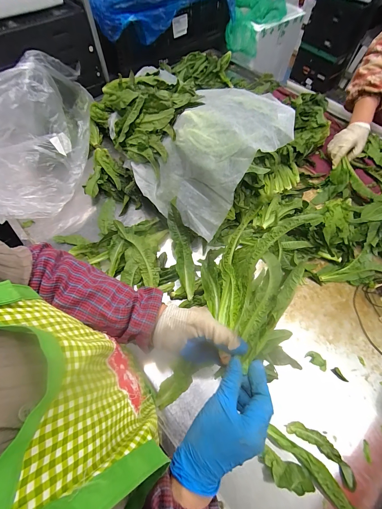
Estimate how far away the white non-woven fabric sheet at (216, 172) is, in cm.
58.5
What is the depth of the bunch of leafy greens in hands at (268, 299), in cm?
34.7
